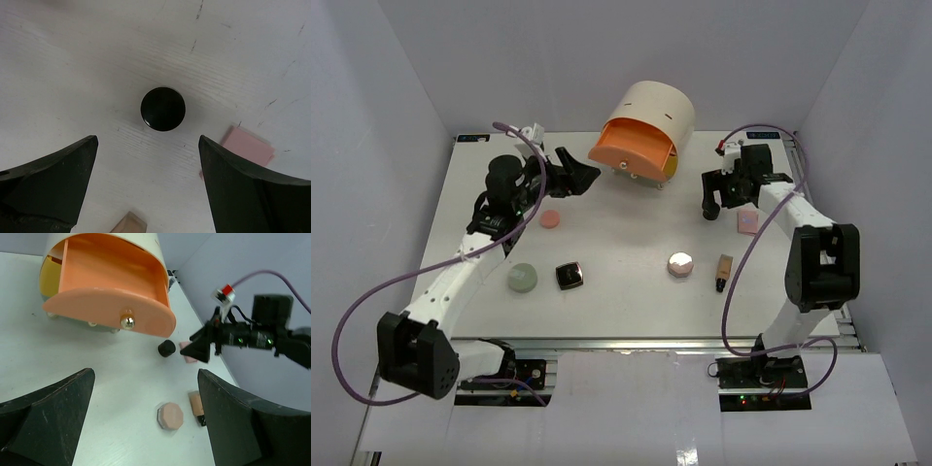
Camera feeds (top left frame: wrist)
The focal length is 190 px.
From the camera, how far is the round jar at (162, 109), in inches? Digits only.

7.5

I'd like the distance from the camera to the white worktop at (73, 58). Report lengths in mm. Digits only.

219

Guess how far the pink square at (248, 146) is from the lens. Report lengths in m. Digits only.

0.215

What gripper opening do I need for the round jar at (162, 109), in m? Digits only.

0.044

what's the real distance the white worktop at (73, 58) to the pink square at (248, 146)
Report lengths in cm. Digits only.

22.5

